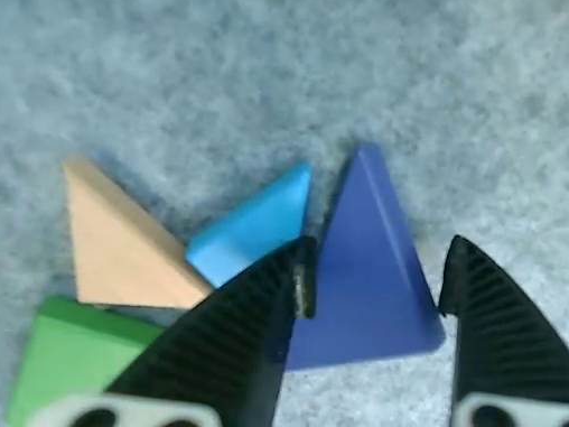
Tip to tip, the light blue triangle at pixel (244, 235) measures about 3 cm.
